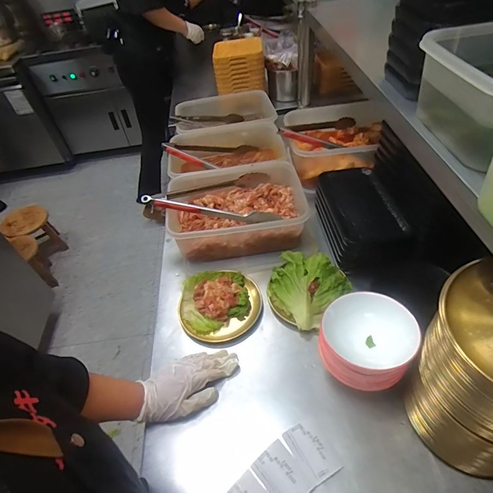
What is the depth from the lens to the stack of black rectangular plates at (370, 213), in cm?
73.7
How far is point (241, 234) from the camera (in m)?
0.76
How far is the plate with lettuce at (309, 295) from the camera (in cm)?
66.7
